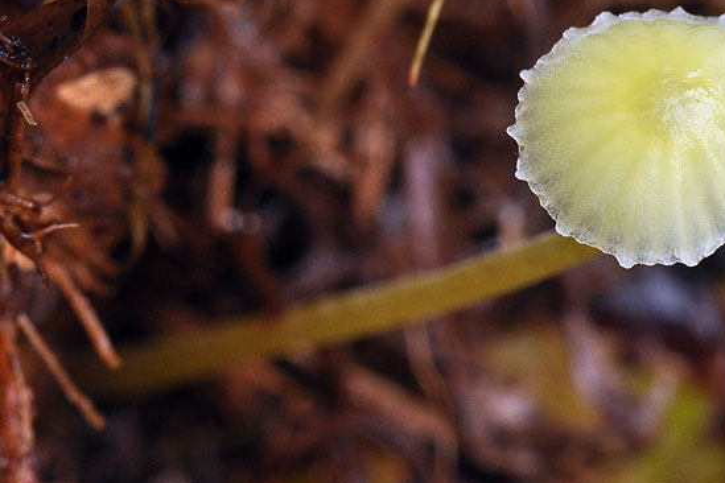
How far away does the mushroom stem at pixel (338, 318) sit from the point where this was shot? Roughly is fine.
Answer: 2 inches, roughly.
